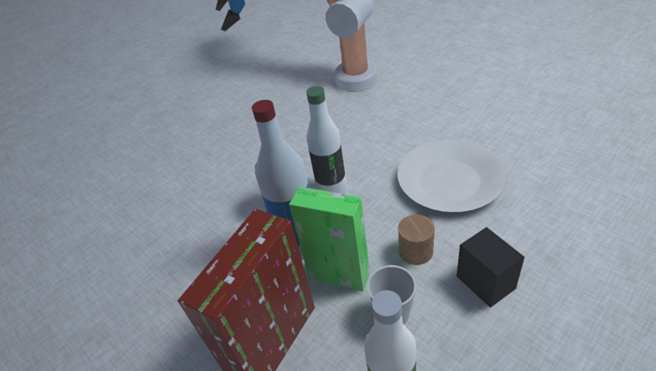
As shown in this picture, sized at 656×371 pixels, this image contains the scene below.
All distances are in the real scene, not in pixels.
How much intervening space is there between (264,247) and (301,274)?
11.6 centimetres

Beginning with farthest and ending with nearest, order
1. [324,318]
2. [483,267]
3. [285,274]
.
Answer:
[324,318] → [483,267] → [285,274]

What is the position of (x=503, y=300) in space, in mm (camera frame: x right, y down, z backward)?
(268, 175, -721)

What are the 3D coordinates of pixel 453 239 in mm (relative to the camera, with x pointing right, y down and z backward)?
(216, 94, -813)

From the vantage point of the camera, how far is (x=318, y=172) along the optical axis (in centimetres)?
87.3

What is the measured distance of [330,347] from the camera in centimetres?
70.2

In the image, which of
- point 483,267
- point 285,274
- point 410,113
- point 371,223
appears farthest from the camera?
point 410,113

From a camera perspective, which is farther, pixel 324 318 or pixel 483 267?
pixel 324 318

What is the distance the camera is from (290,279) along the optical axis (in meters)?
0.65

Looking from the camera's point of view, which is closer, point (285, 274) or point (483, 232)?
point (285, 274)

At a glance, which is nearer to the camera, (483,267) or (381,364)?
(381,364)

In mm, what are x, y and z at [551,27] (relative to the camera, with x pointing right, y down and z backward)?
(600, -425, -1271)

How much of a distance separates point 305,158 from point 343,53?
0.962ft

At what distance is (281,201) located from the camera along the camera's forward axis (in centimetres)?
71.8

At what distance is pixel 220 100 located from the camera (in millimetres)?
1224

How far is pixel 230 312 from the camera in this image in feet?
1.77

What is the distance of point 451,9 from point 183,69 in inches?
31.95

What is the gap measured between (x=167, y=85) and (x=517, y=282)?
103.6 cm

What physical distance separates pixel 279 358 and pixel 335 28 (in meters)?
0.73

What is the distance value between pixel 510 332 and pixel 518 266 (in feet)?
0.32

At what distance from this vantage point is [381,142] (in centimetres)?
102.1

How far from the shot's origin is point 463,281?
0.75 meters

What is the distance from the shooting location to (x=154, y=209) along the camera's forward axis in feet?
3.16
